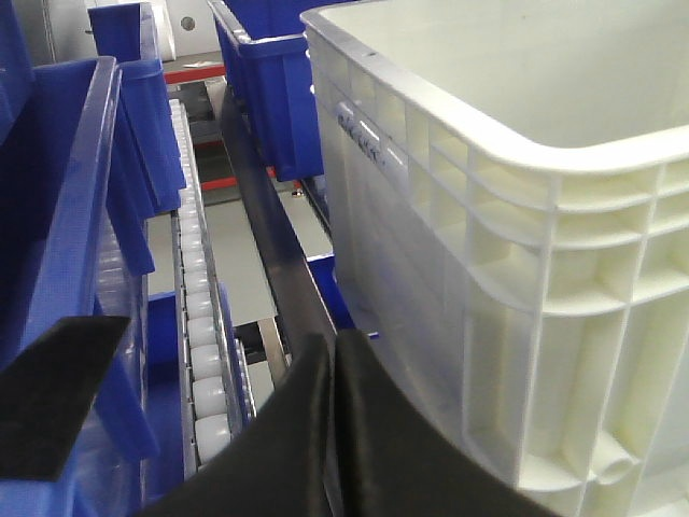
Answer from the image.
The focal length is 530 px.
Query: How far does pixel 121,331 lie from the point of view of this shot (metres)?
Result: 0.188m, roughly.
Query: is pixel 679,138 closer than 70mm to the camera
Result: No.
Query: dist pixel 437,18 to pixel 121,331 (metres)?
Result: I get 0.314m.
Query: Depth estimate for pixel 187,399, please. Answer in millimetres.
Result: 372mm or so.
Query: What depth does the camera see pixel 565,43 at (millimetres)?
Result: I'd estimate 421mm.
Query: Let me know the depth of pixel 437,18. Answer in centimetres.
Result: Close to 38.7cm.
